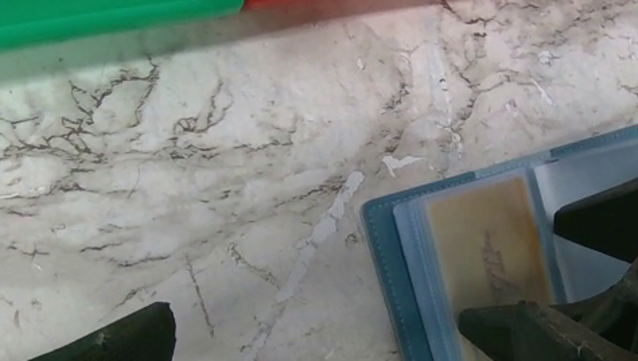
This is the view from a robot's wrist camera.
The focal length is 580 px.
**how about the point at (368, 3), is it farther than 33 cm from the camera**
no

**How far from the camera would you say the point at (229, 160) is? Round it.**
23 cm

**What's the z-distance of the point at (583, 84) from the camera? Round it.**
29 cm

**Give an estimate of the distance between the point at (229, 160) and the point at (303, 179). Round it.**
3 cm

